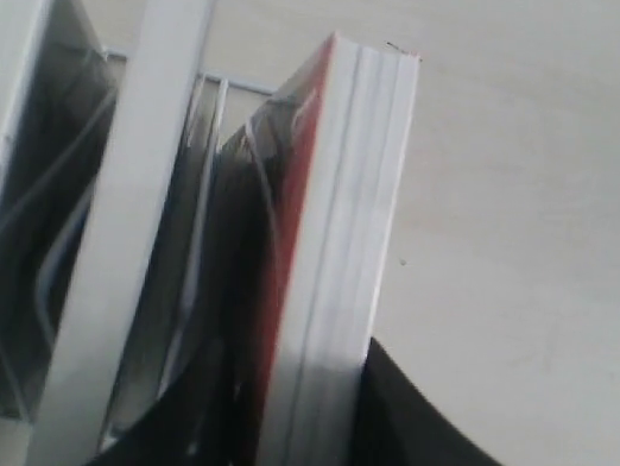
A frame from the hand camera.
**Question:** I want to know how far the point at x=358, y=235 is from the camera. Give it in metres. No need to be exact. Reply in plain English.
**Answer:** The camera sees the point at x=358, y=235 at a depth of 0.10 metres.

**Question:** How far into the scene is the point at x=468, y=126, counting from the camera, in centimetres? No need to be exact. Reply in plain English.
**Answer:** In this image, the depth of the point at x=468, y=126 is roughly 33 centimetres.

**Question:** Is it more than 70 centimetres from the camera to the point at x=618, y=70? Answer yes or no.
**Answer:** No.

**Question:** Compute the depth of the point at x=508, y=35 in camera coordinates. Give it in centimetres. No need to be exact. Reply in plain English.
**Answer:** From where the picture was taken, the point at x=508, y=35 is about 34 centimetres away.

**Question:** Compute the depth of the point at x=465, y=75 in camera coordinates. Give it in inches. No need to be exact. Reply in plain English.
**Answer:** Measured from the camera, the point at x=465, y=75 is 13 inches away.

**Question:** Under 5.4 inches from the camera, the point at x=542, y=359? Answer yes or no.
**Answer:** No.

